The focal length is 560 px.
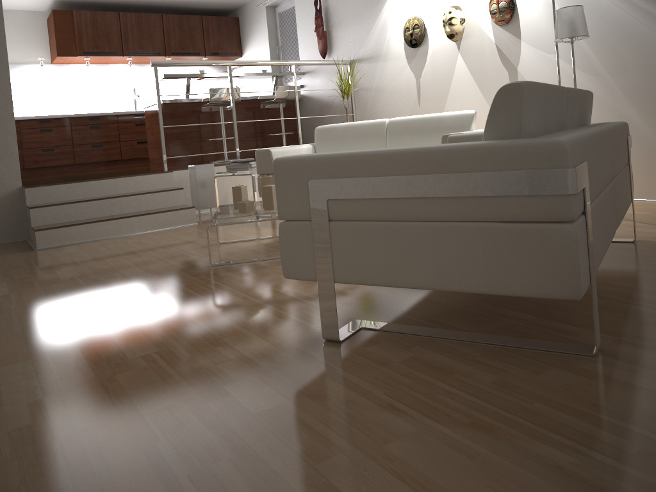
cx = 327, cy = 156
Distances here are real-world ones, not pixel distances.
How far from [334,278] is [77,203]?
3.41 m

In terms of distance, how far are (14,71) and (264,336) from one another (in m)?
7.52

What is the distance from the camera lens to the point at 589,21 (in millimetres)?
4059

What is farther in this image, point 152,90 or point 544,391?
point 152,90

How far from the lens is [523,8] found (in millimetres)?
4519

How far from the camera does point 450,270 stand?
1499 millimetres

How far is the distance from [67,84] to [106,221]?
183 inches

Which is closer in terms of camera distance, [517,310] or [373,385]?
[373,385]

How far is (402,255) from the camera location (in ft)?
5.15

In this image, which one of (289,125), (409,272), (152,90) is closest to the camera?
(409,272)

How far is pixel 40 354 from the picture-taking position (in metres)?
1.85

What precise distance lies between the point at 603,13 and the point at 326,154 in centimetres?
315

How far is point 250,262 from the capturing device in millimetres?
2997

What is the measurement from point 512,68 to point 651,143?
1.27 meters

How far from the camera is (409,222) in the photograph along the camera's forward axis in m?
1.56

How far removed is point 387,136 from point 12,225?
3.19 metres

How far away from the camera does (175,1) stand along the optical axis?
8.20 meters

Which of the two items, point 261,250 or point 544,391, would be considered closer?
point 544,391

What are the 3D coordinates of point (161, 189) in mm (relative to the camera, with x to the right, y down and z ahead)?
(-1448, 294, 4887)

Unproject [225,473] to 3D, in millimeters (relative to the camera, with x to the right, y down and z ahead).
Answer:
(-197, 612, 1082)

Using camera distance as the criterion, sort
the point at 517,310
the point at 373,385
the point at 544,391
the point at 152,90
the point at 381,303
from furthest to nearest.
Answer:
the point at 152,90, the point at 381,303, the point at 517,310, the point at 373,385, the point at 544,391

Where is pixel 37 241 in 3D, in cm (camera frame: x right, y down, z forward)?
(-211, 62, 408)

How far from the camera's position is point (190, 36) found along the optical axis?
8559 millimetres
